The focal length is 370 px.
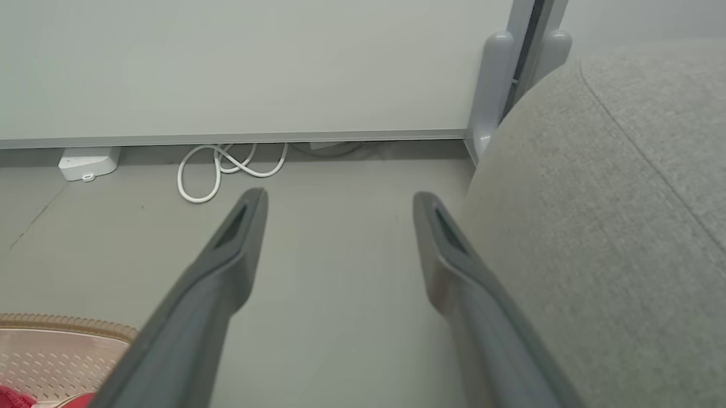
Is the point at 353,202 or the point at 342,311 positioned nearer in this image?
the point at 342,311

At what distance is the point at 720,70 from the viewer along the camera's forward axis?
0.193 metres

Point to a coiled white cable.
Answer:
(225,166)

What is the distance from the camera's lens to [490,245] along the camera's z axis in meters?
0.271

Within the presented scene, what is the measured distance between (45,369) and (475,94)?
63.3 cm

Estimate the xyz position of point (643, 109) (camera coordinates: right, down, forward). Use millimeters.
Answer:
(144, -49, 190)

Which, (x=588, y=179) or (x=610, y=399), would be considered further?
(x=588, y=179)

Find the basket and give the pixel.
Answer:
(14, 324)

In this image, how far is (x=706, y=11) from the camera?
0.486 m

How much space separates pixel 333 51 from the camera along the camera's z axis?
20.53 inches

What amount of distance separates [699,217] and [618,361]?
6.3 centimetres

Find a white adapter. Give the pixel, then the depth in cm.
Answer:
(88, 164), 64.9 cm

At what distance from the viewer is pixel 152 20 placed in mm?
480

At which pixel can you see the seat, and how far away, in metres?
(655, 215), 0.155 metres

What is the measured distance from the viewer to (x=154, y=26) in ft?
1.595

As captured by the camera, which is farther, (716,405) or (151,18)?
(151,18)

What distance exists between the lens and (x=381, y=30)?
50.1 centimetres

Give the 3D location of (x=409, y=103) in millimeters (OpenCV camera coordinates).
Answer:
(73, -161, 586)

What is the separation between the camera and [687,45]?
0.228 meters

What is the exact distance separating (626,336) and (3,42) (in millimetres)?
782

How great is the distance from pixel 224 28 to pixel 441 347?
0.506 metres
